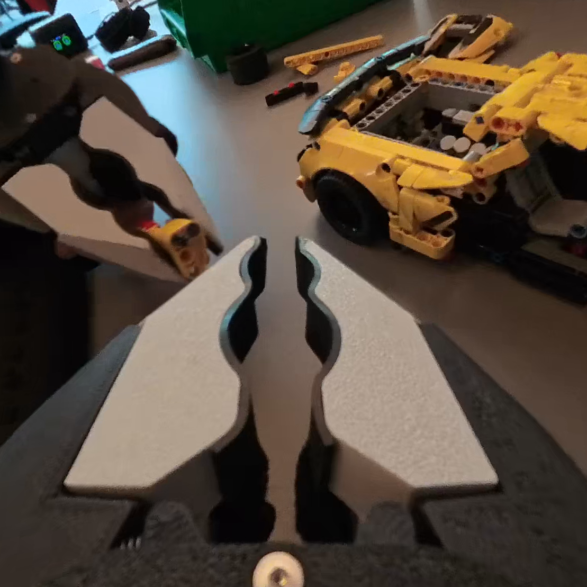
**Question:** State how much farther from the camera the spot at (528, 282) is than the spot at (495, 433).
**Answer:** 12.9 cm.

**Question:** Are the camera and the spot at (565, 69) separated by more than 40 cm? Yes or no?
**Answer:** No.

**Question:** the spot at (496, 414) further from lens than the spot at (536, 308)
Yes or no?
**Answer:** No.

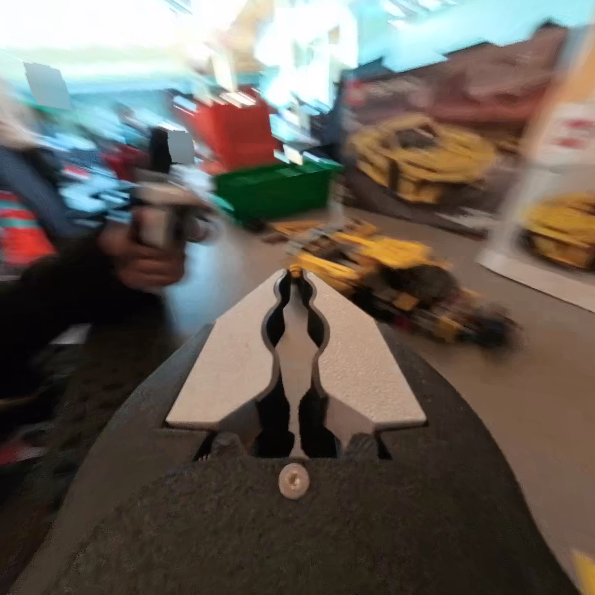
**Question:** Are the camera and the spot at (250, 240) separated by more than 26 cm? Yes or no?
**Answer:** Yes.

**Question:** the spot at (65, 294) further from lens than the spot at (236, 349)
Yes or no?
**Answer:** Yes.

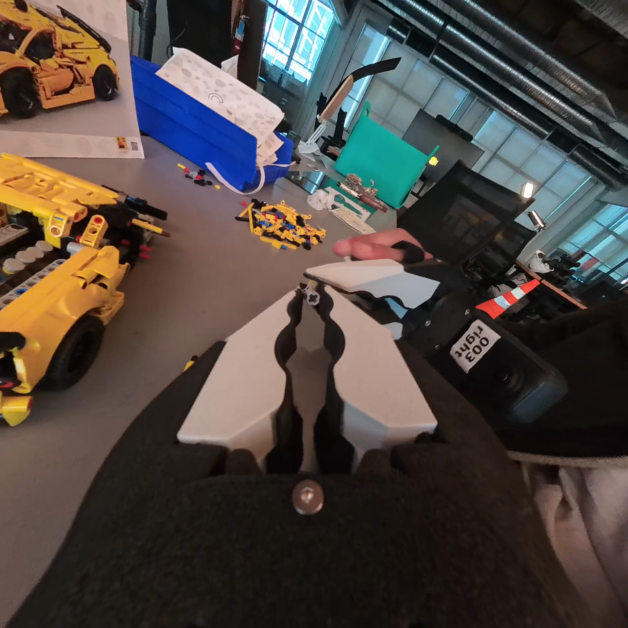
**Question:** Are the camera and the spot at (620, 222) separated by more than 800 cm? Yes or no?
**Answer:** No.

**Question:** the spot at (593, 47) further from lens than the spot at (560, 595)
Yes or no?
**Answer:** Yes.

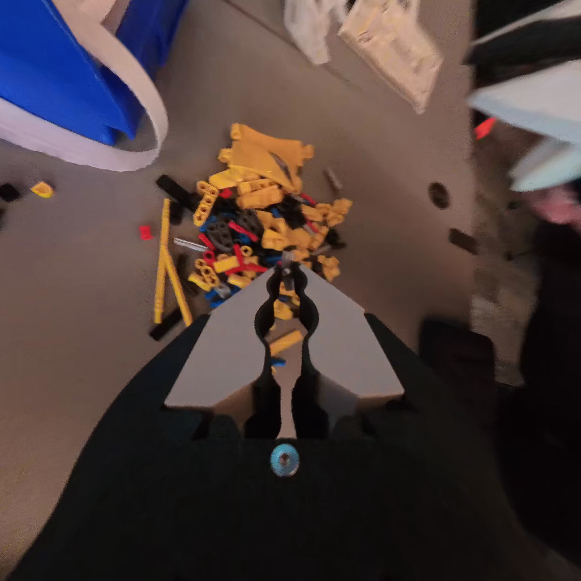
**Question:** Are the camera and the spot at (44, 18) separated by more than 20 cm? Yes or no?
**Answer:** No.

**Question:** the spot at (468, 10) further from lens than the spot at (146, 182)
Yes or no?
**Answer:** Yes.

